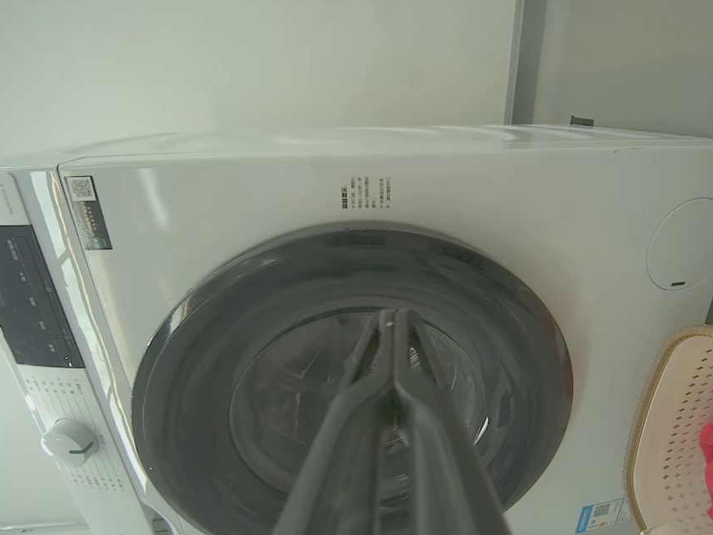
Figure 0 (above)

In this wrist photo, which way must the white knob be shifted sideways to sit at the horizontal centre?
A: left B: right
B
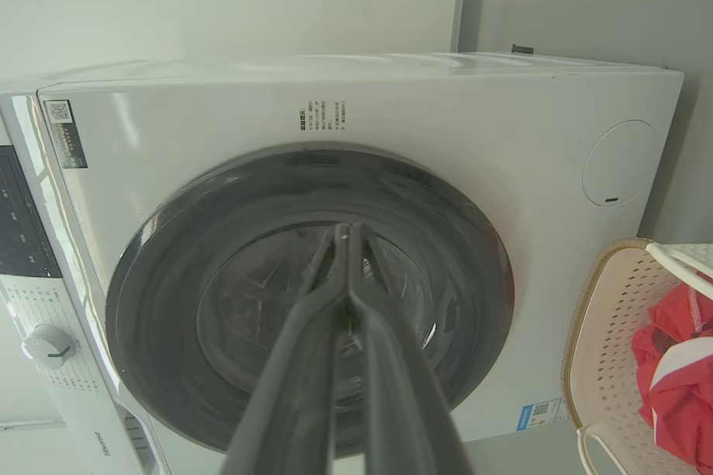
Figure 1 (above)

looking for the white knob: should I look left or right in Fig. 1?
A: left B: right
A
